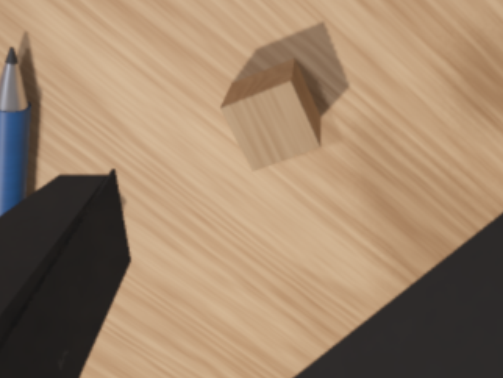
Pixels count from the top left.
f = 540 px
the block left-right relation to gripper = left
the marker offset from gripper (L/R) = 13.2 cm to the left
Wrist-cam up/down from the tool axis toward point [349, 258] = down
